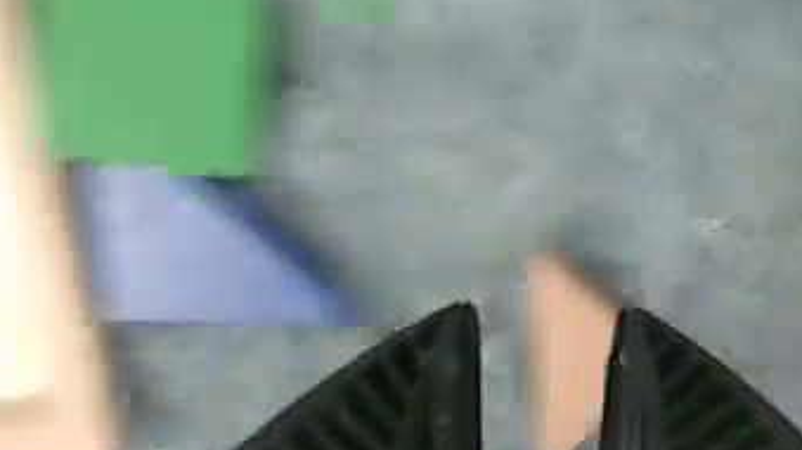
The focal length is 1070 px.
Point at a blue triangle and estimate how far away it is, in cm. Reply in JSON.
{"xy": [180, 247], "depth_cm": 20.6}
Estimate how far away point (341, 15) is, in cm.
19.5
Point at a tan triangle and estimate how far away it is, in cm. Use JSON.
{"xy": [576, 316], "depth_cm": 21.4}
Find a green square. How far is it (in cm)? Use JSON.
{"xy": [159, 58], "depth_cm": 18.5}
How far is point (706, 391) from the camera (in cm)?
11.7
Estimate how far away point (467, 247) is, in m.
0.210
